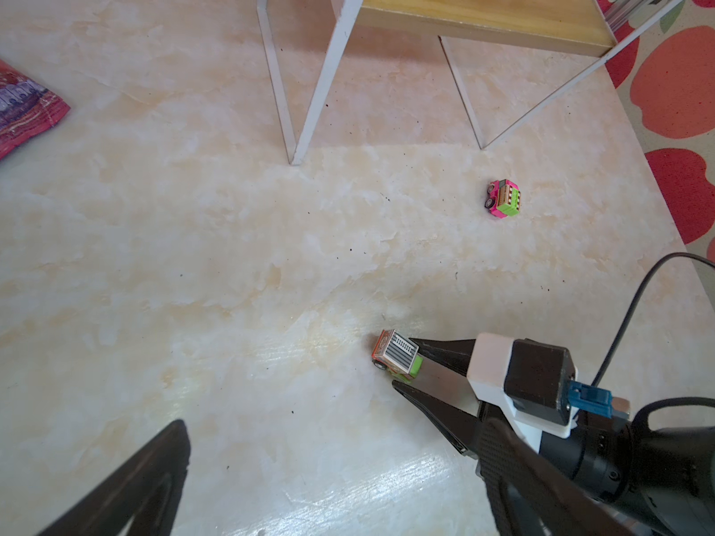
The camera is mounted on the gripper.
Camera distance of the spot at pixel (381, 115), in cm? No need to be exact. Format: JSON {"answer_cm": 39}
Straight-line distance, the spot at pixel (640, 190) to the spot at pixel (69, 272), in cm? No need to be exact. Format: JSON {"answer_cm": 83}
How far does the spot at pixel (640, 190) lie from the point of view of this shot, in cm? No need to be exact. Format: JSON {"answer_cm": 58}
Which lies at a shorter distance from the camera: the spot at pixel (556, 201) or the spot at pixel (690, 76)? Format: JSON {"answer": "spot at pixel (556, 201)"}
